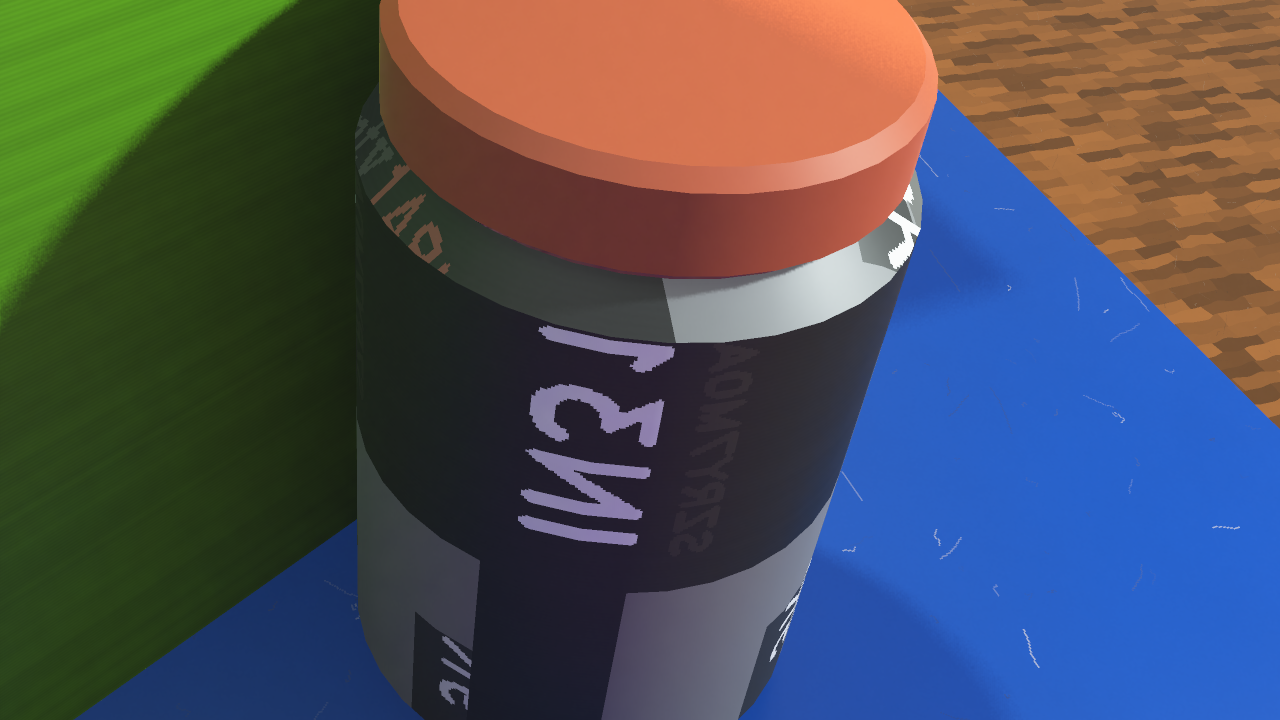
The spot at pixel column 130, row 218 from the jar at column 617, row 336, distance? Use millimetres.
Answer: 64
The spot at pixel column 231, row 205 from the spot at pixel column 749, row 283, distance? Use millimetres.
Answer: 72
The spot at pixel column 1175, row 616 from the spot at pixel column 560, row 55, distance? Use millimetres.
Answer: 169
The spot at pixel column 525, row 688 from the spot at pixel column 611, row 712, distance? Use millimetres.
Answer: 13
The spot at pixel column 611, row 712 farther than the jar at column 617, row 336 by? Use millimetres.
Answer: 49
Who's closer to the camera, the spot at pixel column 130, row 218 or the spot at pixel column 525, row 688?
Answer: spot at pixel column 130, row 218
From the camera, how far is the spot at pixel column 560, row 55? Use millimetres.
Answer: 157
